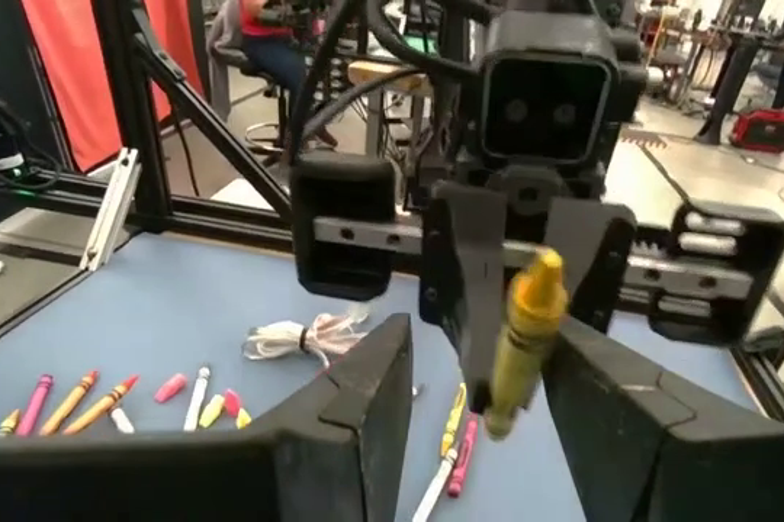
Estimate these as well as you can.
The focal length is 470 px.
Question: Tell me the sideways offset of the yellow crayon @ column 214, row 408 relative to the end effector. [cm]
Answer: Left: 18.4 centimeters

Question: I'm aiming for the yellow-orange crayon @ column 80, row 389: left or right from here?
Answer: Left

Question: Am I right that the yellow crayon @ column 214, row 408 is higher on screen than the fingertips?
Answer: No

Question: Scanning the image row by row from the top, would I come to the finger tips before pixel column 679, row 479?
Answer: Yes

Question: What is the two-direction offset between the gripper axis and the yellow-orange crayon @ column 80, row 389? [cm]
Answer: Left: 29.3 centimeters / down: 17.6 centimeters

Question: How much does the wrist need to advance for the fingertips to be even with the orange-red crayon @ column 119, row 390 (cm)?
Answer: ~22.0 centimeters

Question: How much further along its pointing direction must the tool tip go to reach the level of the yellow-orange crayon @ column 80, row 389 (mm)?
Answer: ~222 millimeters

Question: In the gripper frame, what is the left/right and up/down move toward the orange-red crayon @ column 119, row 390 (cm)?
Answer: Left: 26.0 centimeters / down: 17.6 centimeters

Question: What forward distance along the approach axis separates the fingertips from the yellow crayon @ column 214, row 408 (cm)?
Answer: ~21.6 centimeters

